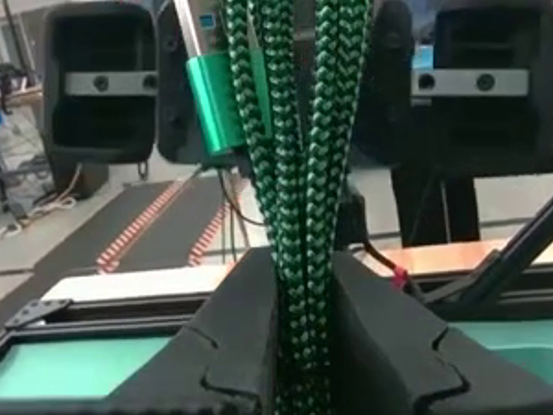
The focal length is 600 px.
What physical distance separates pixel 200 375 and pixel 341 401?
0.129 feet

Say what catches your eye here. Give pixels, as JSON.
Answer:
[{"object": "dark green cable", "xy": [295, 111]}]

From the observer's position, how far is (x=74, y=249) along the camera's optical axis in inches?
133.91

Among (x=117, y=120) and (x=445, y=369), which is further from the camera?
(x=117, y=120)

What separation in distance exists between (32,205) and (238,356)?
15.018 ft

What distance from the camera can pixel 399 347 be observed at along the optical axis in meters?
0.07

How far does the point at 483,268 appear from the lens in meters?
0.55

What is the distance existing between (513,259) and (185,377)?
0.53 meters

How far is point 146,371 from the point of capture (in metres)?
0.06

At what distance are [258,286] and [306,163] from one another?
0.02 m

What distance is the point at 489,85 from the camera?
0.21 m

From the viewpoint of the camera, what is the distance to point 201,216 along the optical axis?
3.56 metres

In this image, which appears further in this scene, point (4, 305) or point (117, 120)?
point (4, 305)

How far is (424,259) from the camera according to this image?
0.66 metres

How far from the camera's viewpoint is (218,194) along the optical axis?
3.88 m

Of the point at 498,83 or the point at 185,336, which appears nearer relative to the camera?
the point at 185,336

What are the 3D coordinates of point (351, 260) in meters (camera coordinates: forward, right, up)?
(0.102, 0.012, -0.009)

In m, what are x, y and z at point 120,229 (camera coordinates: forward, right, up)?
(3.596, -0.949, -0.132)
